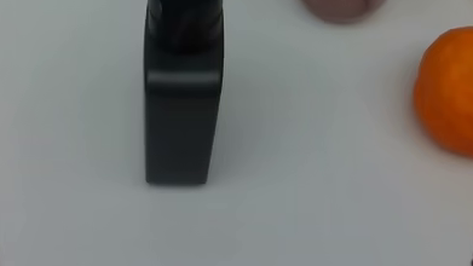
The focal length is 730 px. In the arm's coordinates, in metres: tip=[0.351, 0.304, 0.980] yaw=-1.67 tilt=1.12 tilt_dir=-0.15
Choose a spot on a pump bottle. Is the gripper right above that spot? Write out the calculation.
Pump bottle: pixel (183, 67)
Where the gripper would land: below the image
Offset right in the image ≈ -0.002 m
Offset up in the image ≈ 0.128 m
Image right, in the arm's axes = (cos(yaw), sin(yaw)) = (cos(-1.67), sin(-1.67)) = (-0.099, -0.995)
Image up, in the arm's axes = (-sin(yaw), cos(yaw)) = (0.995, -0.099)
Move = offset right * image right + offset up * image up = -0.002 * (-0.099, -0.995) + 0.128 * (0.995, -0.099) = (0.128, -0.011) m
Target = tip + move = (0.351, 0.304) + (0.128, -0.011) = (0.479, 0.293) m
Length of the move = sqrt(0.128^2 + (-0.011)^2) = 0.128 m
Lined up (within 0.02 m)? 0.128 >= 0.02, so no
